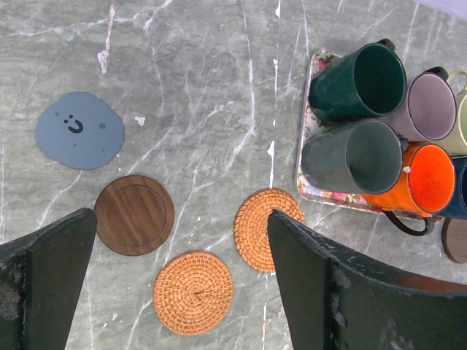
The off-center distance of the grey-blue coaster at 80,127 from the gripper centerline is 12 cm left.
Relative to the jaws, the side-to-side position of the orange cup at 419,195 is 31 cm right.
Laterally, the dark brown coaster at 134,207 lies away from the gripper tips by 6 cm left.
The axial distance from the jaws to the dark brown coaster at 134,207 is 12 cm.
The gap from the gripper tips to the tan woven coaster at 192,293 is around 25 cm.
